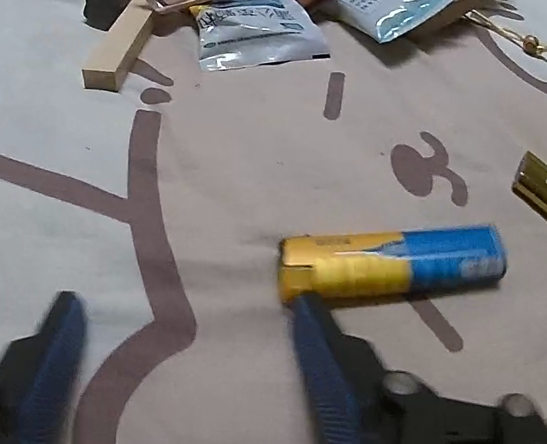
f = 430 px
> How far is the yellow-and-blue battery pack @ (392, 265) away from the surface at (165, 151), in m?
Around 0.096 m
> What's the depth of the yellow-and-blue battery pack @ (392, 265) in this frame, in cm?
Around 12.9 cm
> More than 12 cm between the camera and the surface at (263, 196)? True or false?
True
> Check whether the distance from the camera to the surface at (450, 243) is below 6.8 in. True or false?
True
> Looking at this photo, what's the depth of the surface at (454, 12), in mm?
Around 221 mm
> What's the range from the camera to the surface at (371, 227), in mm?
Around 147 mm
